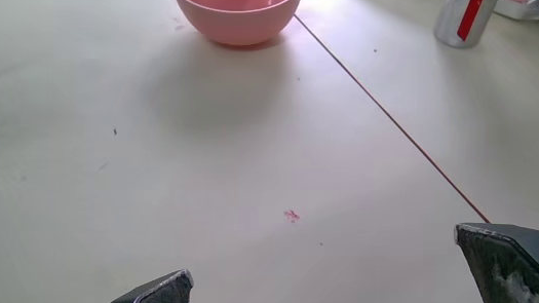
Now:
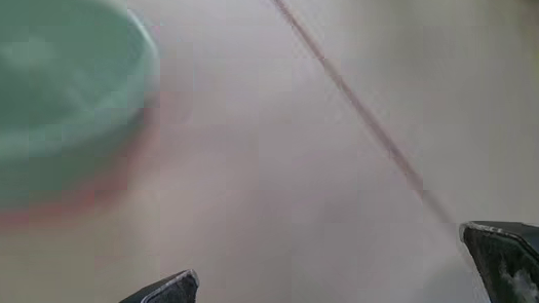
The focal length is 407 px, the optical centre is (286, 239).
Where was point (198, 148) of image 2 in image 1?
[341, 272]
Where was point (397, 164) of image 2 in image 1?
hidden
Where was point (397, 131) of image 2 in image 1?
hidden
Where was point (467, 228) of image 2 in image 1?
on the gripper
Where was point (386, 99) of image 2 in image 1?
hidden
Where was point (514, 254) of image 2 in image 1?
on the gripper
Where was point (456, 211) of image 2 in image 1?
out of view
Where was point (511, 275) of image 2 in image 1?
on the gripper
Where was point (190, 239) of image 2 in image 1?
out of view
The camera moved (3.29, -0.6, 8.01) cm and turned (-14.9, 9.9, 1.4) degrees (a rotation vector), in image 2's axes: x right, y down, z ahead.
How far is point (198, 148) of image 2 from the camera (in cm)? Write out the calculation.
Match in image 1: (341, 272)
Lens distortion: small
Without the rotation = (341, 272) rotated by (14.9, -9.9, -1.4) degrees = (270, 165)
Shift in x = 270 - 198 = 72 px
Pixels from centre = 270 - 286 = -16 px
Depth = (focal length × move right - pixels from centre × move ahead) / shift = (407 × 3.29 - (-16) × 8.01) / 72 = (1339.03 - (-128.16)) / 72 = 1467.19 / 72 = 20.4 cm
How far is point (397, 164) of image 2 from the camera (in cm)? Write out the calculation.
Match in image 1: hidden, so can't triangulate
Estimated depth ≈ 24.6 cm
